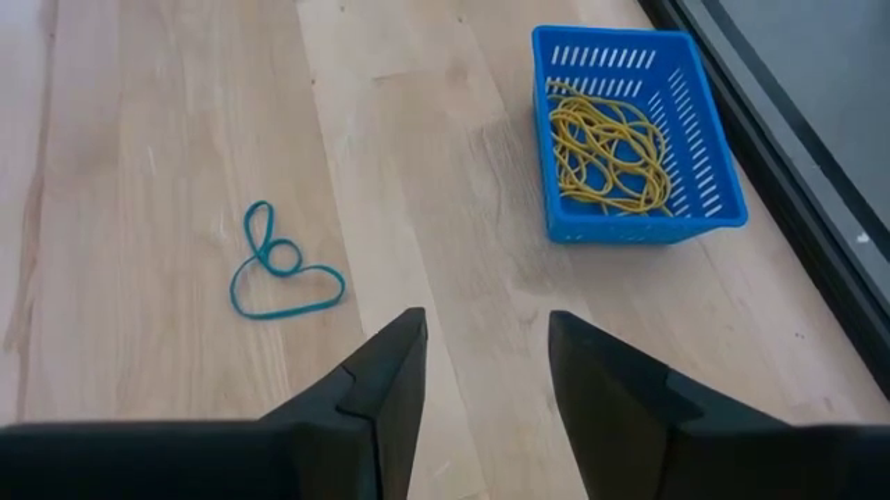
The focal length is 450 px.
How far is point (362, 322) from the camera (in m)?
0.275
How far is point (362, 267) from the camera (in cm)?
28.9
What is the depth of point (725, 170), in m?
0.270
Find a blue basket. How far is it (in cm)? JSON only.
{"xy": [634, 67], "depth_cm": 33.1}
